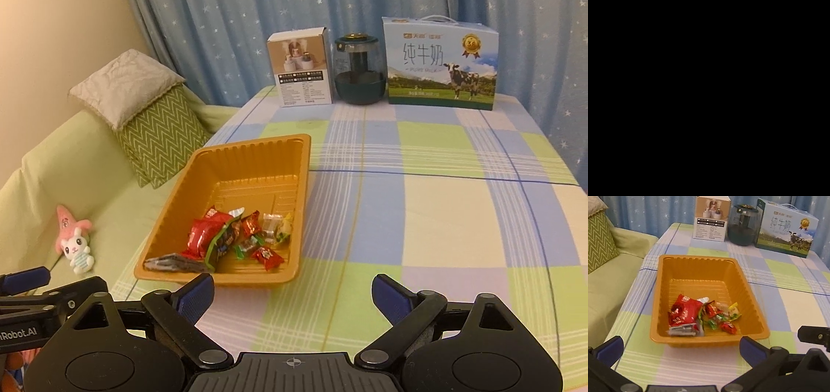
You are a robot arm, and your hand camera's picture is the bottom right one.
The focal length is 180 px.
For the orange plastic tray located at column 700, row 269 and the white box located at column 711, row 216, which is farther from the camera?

It would be the white box.

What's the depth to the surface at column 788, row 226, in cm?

The surface at column 788, row 226 sits about 66.3 centimetres away.

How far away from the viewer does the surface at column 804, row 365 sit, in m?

Its depth is about 0.073 metres.

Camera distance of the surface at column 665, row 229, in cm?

I'd estimate 113.9 centimetres.

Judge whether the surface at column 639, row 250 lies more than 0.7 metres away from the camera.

Yep

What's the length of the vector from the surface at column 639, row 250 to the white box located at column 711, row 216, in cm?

I'd say 69.4 centimetres.

